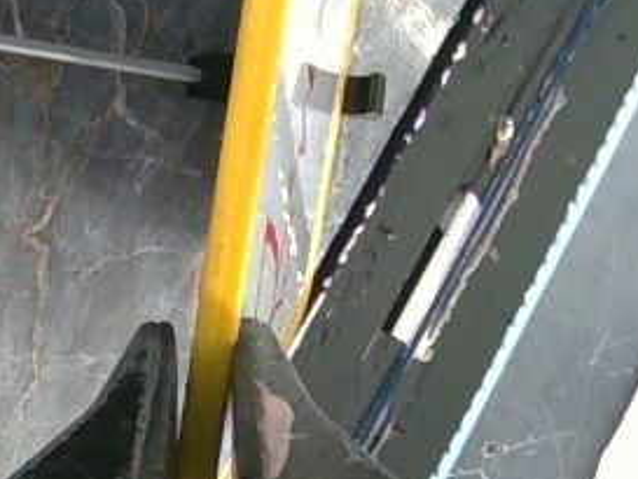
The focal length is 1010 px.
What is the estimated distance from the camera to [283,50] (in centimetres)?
12.9

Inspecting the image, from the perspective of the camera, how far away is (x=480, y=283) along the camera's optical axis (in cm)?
44.5

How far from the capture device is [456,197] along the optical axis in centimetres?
42.5

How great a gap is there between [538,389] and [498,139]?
0.132m

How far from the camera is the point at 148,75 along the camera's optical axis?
0.308 m

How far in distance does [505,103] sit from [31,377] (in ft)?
0.775

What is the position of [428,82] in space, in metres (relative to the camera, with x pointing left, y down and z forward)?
(-0.042, -0.062, 0.403)

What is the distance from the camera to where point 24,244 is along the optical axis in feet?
0.953

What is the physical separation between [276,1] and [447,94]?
0.950 ft

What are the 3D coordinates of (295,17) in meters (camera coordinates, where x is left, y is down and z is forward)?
(0.003, -0.030, 0.138)

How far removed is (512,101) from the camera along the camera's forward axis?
1.446 ft

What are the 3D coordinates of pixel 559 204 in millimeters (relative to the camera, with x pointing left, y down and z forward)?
(-108, -16, 475)

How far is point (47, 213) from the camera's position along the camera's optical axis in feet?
0.962

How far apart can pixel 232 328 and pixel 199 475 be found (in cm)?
3.6

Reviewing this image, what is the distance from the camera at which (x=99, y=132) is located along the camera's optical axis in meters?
0.300

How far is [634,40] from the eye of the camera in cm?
49.1

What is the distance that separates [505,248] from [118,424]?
36.7cm
